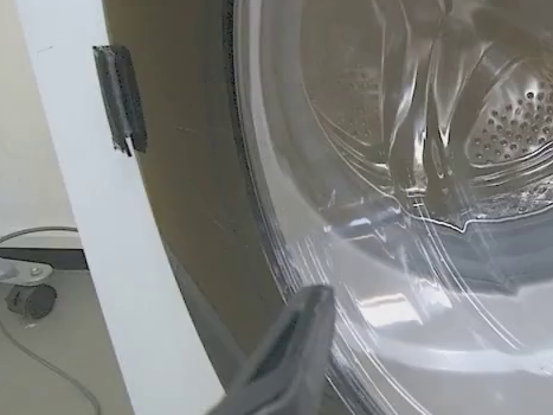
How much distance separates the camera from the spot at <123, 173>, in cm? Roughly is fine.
44 cm.
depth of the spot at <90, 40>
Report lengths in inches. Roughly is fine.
16 in.
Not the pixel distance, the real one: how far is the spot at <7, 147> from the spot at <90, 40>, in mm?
728 mm.
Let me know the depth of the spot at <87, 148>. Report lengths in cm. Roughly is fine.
44 cm.
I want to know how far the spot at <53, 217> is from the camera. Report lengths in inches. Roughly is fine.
44 in.
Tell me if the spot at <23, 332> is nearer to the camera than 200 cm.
Yes.
